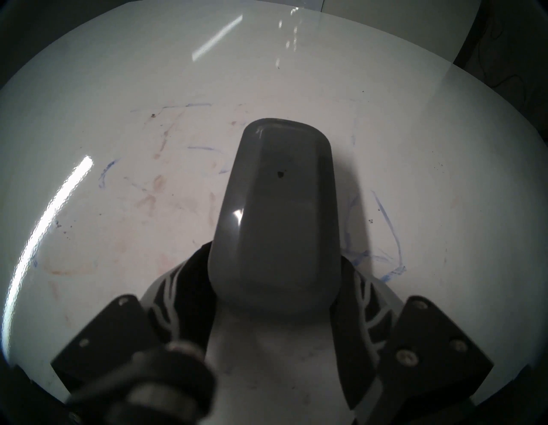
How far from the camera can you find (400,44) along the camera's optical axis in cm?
41.0

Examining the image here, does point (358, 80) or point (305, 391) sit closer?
point (305, 391)

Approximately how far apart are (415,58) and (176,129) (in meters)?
0.514

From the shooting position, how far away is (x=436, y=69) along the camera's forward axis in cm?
36.5

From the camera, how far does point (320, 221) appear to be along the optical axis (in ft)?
0.326

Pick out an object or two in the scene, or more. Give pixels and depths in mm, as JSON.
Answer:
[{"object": "eraser", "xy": [275, 208], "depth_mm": 99}]

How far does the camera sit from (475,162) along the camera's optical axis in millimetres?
199

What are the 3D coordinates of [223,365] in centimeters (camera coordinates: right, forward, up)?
(-2.2, 8.5, -6.9)

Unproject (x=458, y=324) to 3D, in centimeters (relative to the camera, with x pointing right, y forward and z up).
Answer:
(11.5, 10.4, -7.0)

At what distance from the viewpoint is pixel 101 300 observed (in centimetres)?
9.0

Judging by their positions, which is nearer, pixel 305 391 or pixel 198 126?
pixel 305 391

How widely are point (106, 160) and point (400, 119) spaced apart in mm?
281

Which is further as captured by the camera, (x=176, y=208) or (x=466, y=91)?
(x=466, y=91)

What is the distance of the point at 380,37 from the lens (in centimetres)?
40.7

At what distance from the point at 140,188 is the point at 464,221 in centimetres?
24.5

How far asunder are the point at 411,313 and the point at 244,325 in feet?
0.232

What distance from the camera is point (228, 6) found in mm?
397

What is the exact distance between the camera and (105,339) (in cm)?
5.2
